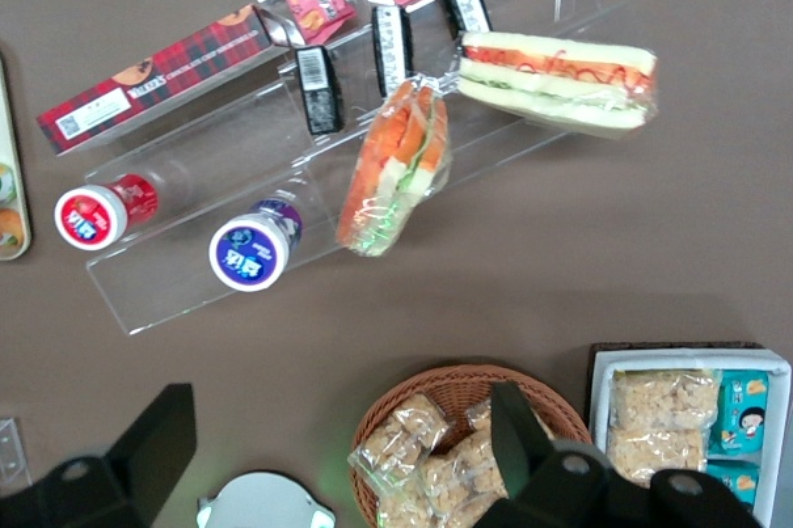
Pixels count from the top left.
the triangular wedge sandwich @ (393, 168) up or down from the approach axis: up
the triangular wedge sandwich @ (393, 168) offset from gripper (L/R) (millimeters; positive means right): +18
